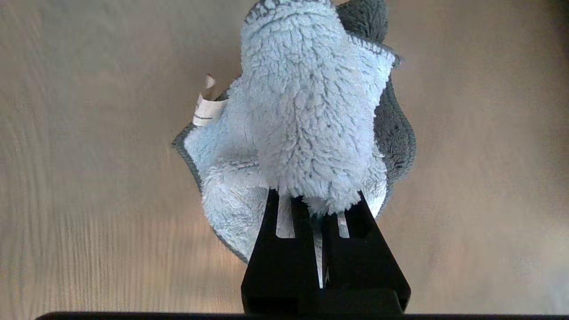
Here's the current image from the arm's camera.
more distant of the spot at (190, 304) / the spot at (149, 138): the spot at (190, 304)
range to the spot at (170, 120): 9.1 inches
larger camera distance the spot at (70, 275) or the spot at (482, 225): the spot at (482, 225)
